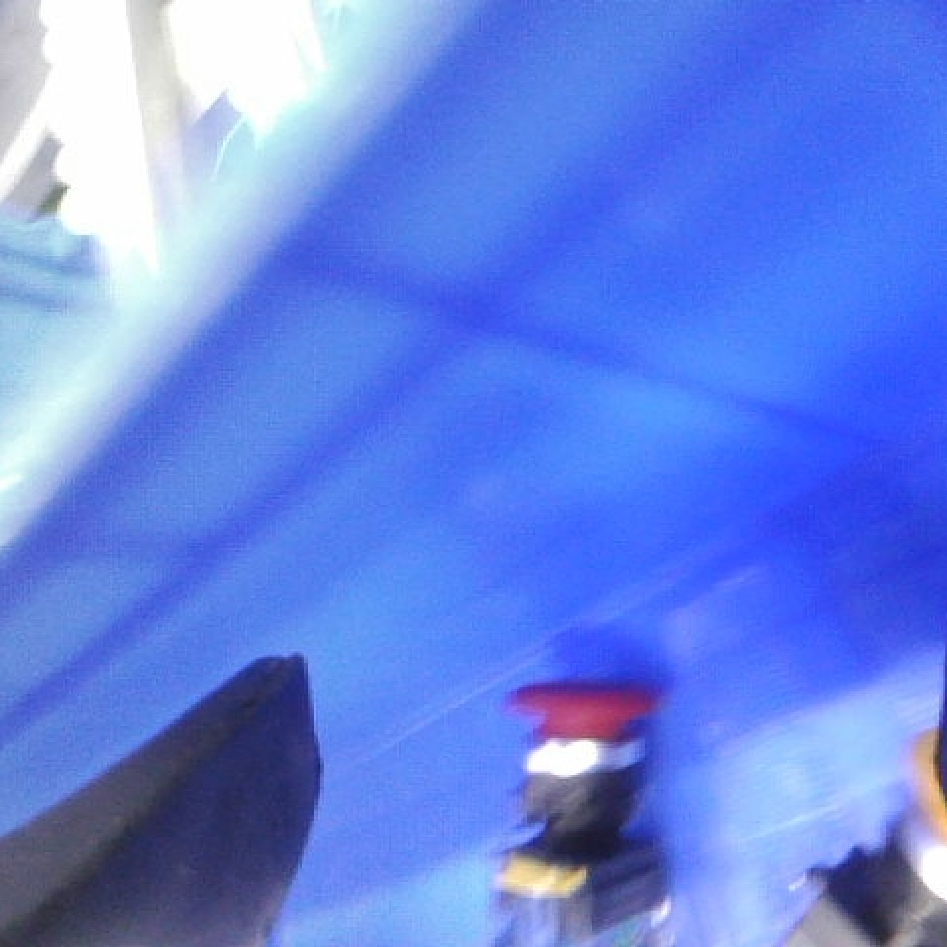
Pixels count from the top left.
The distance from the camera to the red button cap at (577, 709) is 24.0 cm.
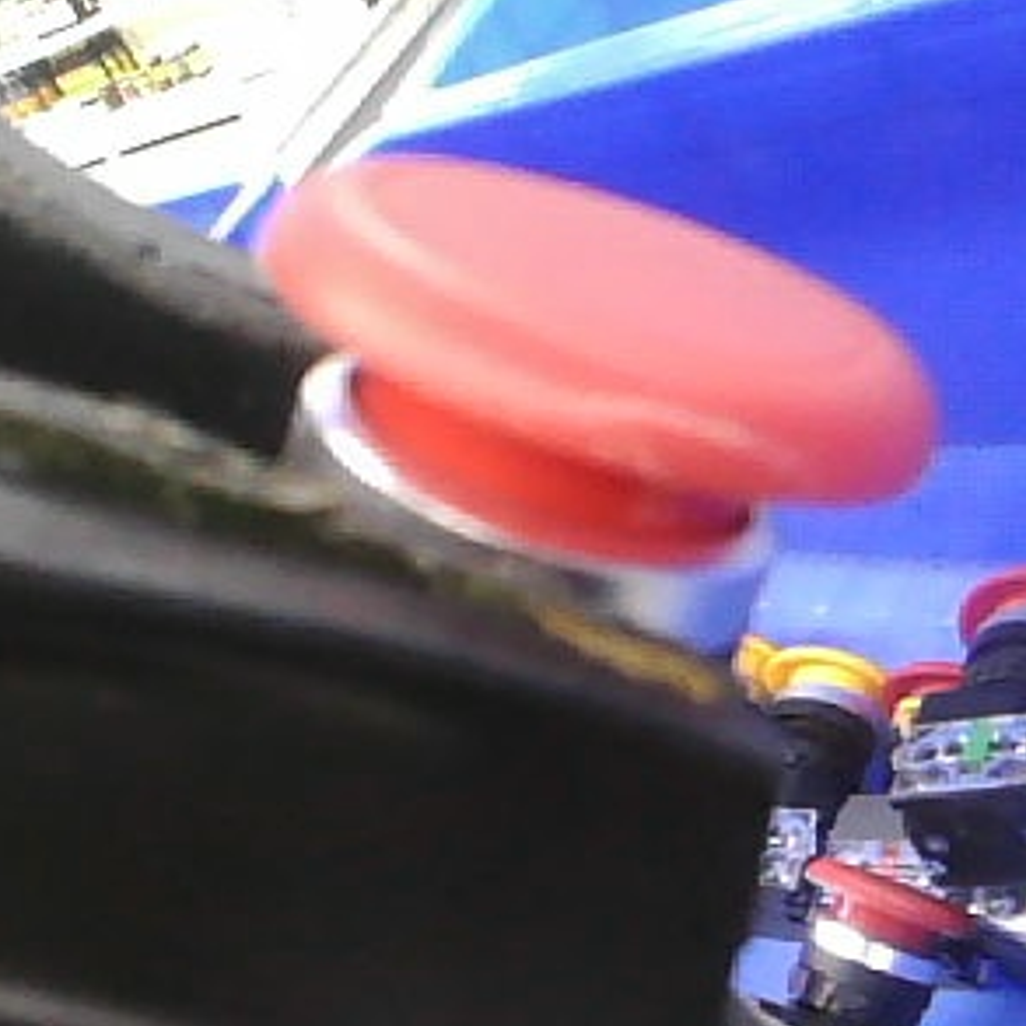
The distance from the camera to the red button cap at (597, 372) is 8.8 cm.
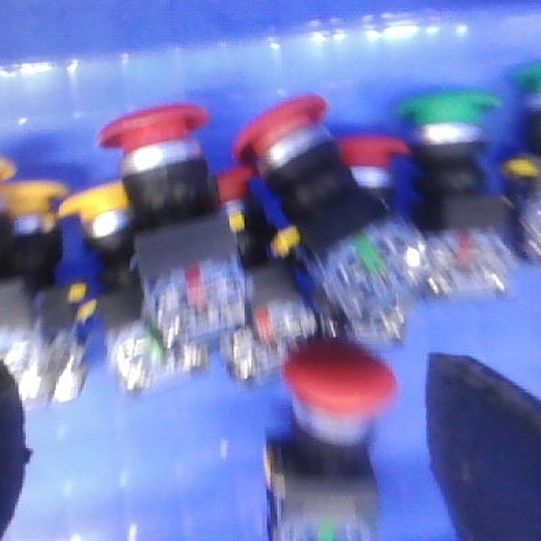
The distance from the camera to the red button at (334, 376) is 22.0 cm.
